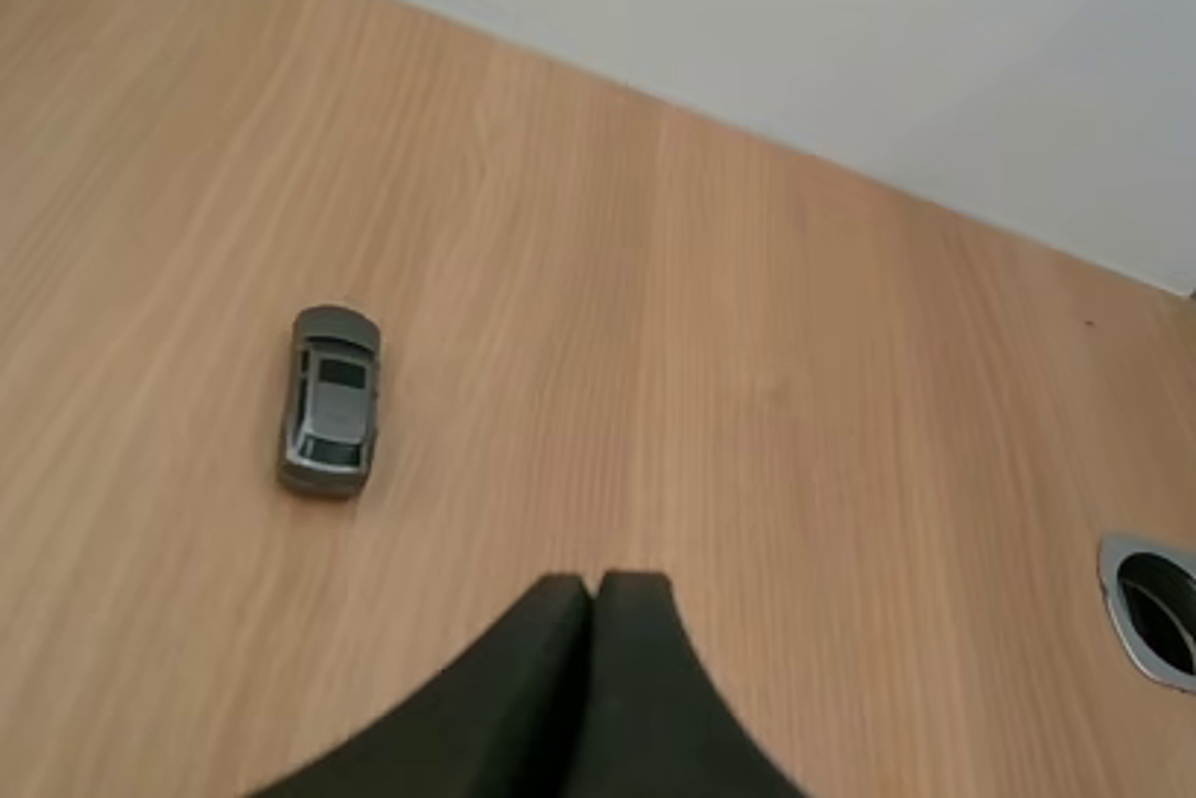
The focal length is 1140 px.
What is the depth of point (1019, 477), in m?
0.477
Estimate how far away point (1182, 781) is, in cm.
40.4
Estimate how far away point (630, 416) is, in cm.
40.5
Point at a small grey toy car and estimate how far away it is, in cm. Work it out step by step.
Position in the image: (328, 428)
Opposite edges: (291, 396), (376, 406)
Apparent size = √((376 - 291)² + (406 - 396)²) = 86 px
Physical size ≈ 2.4 cm
Distance from the camera = focal length × physical size / apparent size = 1140 × 2.4 / 86 = 31.8 cm
